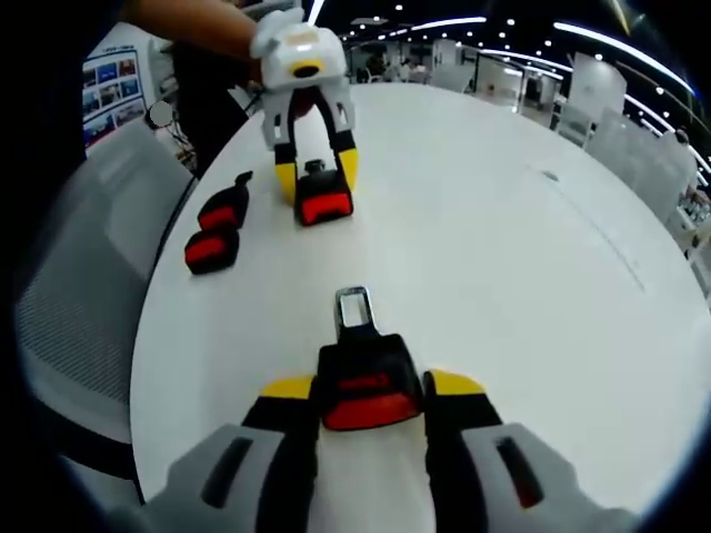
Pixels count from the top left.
What's the z-distance of point (453, 278) from the camera?
A. 10.9 cm B. 17.1 cm C. 26.7 cm D. 41.6 cm
B

How far from point (223, 275) is point (309, 89)?
A. 20.8 cm B. 7.2 cm C. 14.6 cm D. 10.3 cm
A

Can you tell how far point (289, 220) is from the camera?
A. 4.2 cm B. 22.8 cm C. 7.4 cm D. 12.9 cm
B

I wonder if point (332, 340) is further away from the camera than point (178, 291).
A. Yes B. No
B

